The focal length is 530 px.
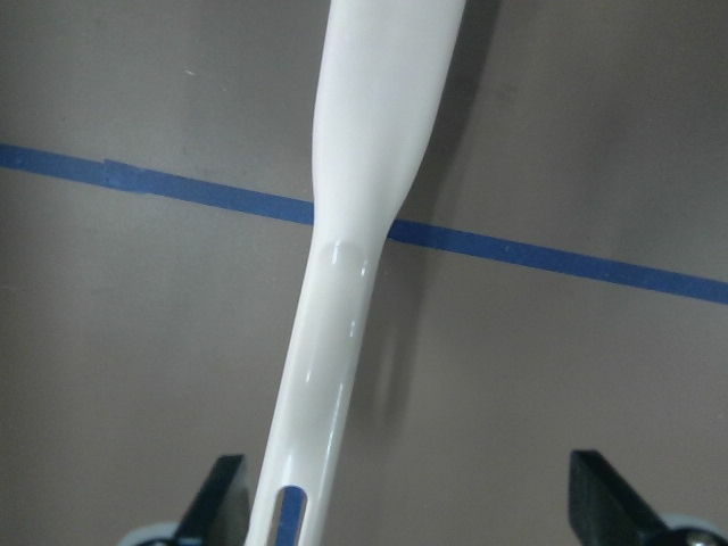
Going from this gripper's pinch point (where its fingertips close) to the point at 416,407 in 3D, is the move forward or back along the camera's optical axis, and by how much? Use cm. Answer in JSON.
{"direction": "forward", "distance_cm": 9.3}

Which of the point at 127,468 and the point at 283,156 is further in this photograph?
the point at 127,468

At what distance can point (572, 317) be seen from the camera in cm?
23.9

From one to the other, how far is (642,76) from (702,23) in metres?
0.029

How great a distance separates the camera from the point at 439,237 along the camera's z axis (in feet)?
0.742

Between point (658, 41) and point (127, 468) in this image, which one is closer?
point (658, 41)

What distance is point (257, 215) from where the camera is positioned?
22.3 centimetres

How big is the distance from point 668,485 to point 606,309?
107 mm

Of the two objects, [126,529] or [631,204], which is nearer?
[631,204]

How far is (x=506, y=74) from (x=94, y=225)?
18.1 centimetres

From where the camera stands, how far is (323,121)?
0.530 feet

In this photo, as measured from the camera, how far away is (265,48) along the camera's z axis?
0.203 m

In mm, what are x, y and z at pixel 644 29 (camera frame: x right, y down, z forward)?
(105, -93, 202)

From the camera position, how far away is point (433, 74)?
0.165m

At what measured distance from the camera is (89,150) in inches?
8.43

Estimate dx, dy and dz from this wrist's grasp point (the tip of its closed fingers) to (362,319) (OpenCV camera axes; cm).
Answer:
(-1.4, -4.3, 1.9)

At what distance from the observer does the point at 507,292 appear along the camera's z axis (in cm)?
23.4

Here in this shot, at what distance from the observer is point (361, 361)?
0.801ft

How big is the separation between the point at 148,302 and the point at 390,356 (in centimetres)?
11.2

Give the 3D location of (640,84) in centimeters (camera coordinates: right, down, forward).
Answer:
(10.7, -7.3, 20.8)

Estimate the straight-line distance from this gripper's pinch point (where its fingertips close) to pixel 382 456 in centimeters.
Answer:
10.6

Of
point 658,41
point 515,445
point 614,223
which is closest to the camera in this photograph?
point 658,41

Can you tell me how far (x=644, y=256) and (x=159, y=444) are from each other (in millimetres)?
243

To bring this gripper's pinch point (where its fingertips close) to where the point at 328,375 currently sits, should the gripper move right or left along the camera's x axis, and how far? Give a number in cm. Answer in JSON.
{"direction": "left", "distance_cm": 2.5}

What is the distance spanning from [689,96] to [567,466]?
0.588 feet

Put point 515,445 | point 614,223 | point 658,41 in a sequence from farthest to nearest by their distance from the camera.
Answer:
1. point 515,445
2. point 614,223
3. point 658,41

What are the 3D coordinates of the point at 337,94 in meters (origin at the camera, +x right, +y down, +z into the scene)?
(-0.010, -0.053, 0.158)
